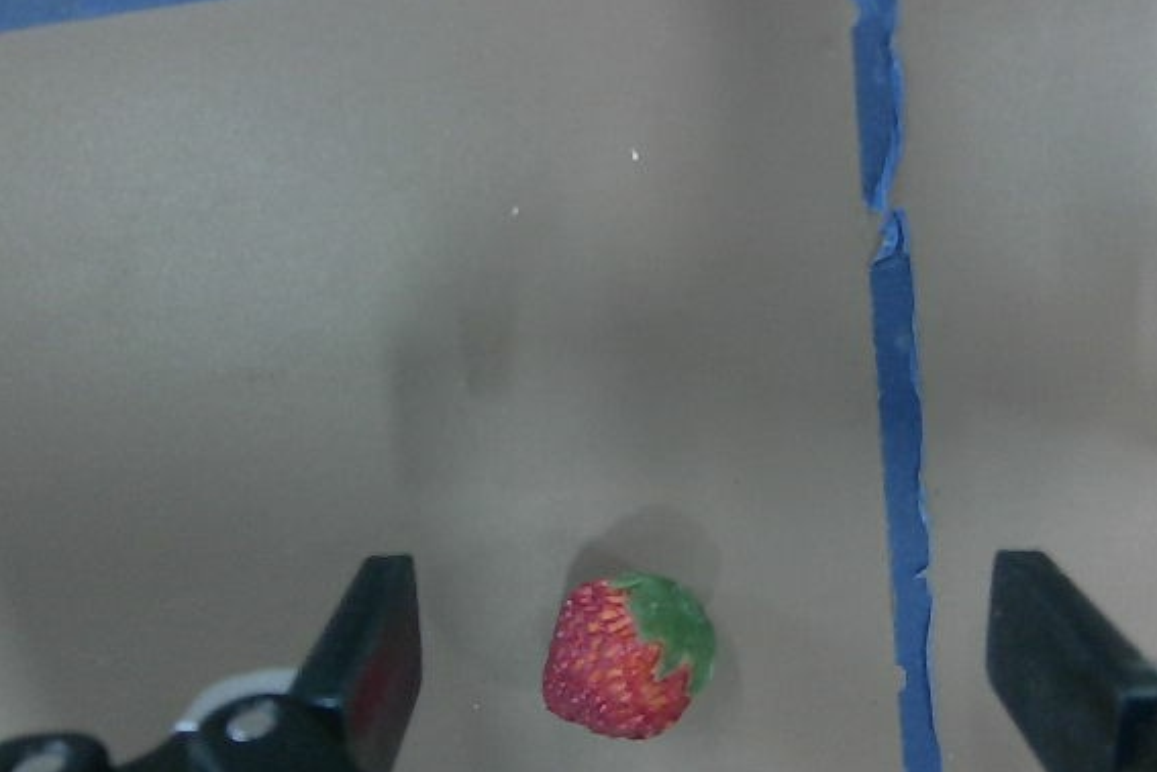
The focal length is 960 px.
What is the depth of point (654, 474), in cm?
20.2
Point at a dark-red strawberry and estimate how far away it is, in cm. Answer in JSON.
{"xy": [631, 650], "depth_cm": 18.4}
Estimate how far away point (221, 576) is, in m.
0.192
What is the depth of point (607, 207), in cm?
18.6
